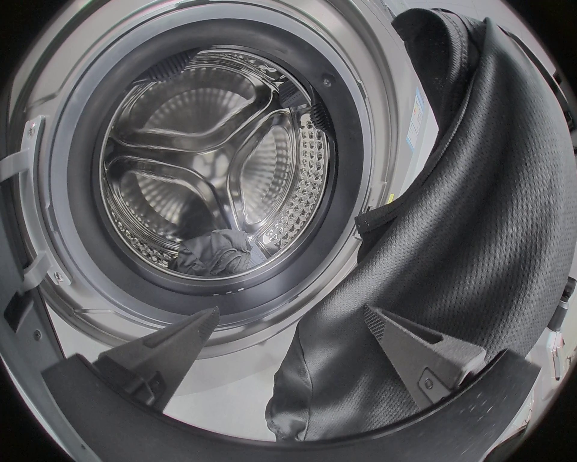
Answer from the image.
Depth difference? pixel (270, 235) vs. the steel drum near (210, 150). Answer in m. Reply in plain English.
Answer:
About 0.182 m.
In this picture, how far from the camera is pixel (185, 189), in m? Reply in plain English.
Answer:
0.332 m, roughly.
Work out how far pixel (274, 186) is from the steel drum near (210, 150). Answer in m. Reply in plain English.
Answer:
Approximately 0.222 m.
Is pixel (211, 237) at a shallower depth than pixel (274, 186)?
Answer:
Yep.
